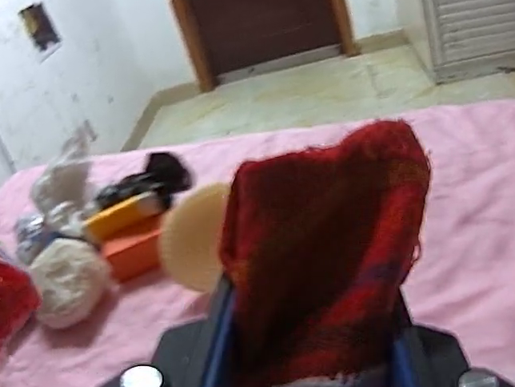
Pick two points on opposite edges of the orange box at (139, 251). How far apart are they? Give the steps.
Real size ≈ 3.1 cm
Opposite edges: (129, 227), (149, 271)
Size in the image = √((149 − 129)² + (271 − 227)²) = 48 px
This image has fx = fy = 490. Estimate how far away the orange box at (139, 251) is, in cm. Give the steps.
Depth = focal length × real size ÷ size in the image = 490 × 3.1 ÷ 48 = 31.6 cm
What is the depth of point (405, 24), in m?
2.403
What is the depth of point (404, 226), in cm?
10.5
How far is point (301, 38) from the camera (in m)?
2.626
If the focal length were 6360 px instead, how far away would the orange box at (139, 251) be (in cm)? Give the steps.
Depth = focal length × real size ÷ size in the image = 6360 × 3.1 ÷ 48 = 410.8 cm
